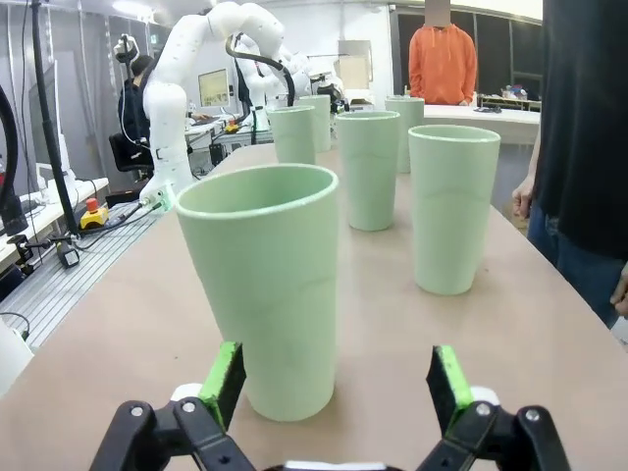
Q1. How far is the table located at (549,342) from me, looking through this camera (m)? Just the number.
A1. 0.221

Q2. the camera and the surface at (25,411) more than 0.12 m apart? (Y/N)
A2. Y

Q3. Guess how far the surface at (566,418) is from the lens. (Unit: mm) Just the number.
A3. 162

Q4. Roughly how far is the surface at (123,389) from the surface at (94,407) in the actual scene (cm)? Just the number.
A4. 3.4

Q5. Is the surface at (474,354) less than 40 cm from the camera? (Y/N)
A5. Y

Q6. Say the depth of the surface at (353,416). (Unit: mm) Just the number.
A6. 218

